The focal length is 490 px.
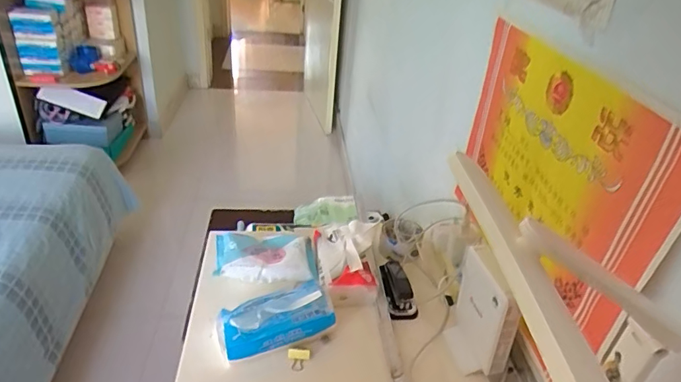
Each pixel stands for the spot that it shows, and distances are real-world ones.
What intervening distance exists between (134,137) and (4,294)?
4.648ft

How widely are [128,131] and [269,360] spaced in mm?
2002

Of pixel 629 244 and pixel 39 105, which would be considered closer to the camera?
pixel 629 244

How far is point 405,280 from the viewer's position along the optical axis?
0.81m

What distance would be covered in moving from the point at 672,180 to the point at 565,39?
246 mm

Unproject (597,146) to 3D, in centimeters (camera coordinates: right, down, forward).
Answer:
(29.2, -5.0, 55.7)

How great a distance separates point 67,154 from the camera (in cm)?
164.0

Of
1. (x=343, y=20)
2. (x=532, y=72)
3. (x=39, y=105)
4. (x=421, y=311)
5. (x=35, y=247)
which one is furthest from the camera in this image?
(x=343, y=20)

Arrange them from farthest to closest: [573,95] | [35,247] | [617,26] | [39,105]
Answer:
[39,105] > [35,247] > [573,95] > [617,26]

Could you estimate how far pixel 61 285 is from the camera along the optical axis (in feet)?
4.39

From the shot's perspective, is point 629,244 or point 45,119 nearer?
point 629,244

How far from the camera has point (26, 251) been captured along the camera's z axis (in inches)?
50.33

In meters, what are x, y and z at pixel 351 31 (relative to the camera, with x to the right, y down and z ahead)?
(0.057, -0.807, 2.470)

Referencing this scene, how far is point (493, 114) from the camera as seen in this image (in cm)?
80.2

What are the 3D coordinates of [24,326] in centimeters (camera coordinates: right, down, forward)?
(-77.5, 33.4, 119.8)

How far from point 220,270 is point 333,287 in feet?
0.62

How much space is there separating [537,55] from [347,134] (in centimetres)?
181.6

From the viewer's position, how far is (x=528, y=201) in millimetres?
701

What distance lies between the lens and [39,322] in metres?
1.25

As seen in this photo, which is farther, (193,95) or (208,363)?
(193,95)

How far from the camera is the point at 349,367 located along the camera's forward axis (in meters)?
0.70

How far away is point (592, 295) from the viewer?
0.55 metres

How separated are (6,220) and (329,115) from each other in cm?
159.3
